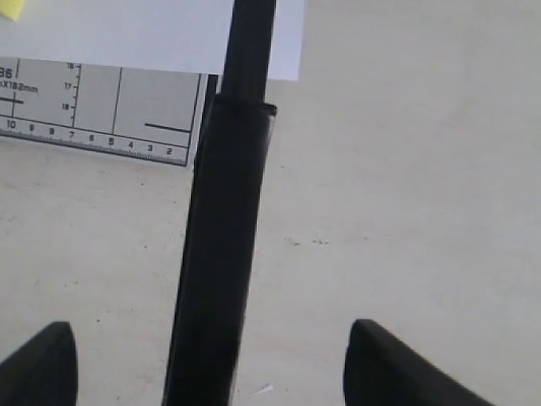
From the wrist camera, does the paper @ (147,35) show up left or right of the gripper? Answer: Looks like left.
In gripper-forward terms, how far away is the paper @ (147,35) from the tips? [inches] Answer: Approximately 6.8 in.
